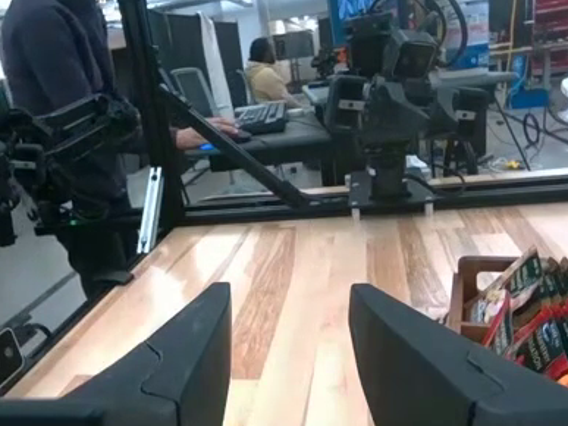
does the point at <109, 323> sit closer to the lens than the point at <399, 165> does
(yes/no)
yes

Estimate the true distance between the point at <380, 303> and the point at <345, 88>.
18.7 in

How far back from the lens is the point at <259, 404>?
14.5 in

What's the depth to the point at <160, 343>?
2.9 in

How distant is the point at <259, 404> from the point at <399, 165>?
18.3 in

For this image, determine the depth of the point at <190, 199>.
34.8 in

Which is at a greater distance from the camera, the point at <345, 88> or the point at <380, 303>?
the point at <345, 88>

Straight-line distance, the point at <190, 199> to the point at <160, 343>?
32.6 in

